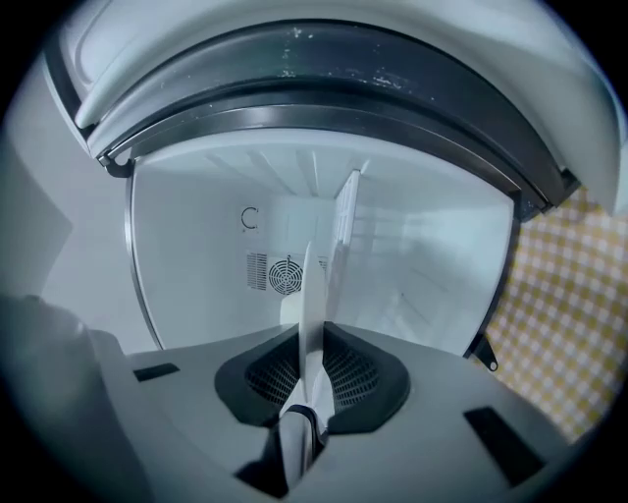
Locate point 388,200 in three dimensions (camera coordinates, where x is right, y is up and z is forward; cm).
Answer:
(11.5, 7.8, 20.9)

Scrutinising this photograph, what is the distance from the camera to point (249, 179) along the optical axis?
0.563ft

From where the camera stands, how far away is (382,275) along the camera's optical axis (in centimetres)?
30.5

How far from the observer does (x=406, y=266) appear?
0.280 m

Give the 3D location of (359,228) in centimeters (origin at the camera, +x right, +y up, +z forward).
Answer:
(9.3, 4.6, 29.1)

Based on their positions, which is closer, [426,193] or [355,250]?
[426,193]

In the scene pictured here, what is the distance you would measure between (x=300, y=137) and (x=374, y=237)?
0.253m

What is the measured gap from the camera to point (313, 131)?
79mm

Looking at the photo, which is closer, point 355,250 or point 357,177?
point 357,177

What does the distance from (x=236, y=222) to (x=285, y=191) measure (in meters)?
0.141

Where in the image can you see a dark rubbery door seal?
(324, 87)

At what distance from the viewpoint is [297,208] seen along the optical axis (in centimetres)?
28.7

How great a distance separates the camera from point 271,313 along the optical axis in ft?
1.127

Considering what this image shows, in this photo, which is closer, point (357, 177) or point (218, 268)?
point (357, 177)

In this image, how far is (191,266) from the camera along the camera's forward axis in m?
0.201

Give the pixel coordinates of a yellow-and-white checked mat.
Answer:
[579,324]

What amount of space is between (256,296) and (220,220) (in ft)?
0.626

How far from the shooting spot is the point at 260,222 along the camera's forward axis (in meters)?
0.299

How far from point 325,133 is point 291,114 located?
2.3 cm
